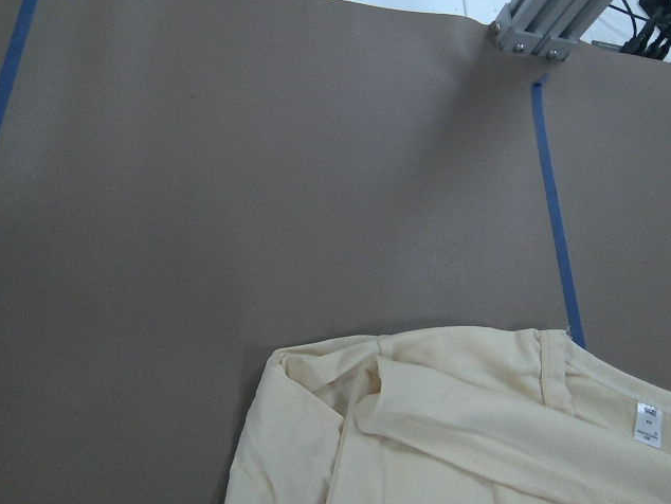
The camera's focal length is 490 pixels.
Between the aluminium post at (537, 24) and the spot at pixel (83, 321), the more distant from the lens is the aluminium post at (537, 24).
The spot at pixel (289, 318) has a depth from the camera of 12 inches.
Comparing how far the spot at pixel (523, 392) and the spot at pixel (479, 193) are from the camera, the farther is the spot at pixel (479, 193).
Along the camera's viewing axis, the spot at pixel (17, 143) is 12 inches out.
